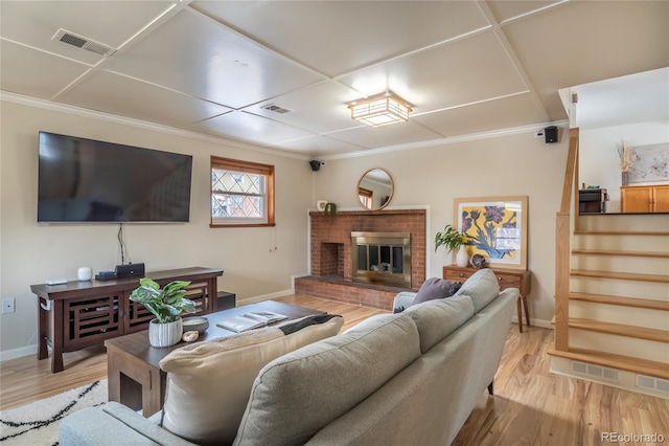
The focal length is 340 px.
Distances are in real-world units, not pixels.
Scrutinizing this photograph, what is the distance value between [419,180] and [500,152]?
3.52 feet

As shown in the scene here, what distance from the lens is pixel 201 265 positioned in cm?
434

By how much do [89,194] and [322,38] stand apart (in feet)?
8.95

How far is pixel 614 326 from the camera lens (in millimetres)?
2734

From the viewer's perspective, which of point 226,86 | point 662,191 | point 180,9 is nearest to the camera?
point 180,9

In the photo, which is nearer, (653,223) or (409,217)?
(653,223)

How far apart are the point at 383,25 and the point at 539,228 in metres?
3.09

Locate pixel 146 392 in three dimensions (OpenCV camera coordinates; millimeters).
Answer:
(-947, 852, 1721)

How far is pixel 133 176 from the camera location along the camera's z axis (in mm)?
3570

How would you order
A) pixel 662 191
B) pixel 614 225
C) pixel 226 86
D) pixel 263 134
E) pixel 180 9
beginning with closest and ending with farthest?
pixel 180 9 → pixel 226 86 → pixel 614 225 → pixel 263 134 → pixel 662 191

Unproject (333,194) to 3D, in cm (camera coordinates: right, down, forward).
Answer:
(-1, -48, 568)

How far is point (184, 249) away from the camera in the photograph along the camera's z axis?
4172 millimetres

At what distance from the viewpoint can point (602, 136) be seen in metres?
6.14

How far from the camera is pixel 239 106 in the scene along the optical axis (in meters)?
3.24

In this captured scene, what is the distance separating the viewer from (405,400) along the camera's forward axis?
1.03m

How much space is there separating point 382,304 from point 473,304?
2856mm

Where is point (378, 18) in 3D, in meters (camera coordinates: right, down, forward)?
(0.24, -1.10, 1.83)

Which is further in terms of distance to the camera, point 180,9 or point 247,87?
point 247,87

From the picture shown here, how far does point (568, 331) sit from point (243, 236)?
3878 millimetres

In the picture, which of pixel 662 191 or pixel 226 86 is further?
pixel 662 191

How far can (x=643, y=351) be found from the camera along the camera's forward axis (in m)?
2.55

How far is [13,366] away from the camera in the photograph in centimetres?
283

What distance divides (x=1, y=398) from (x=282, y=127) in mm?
3288
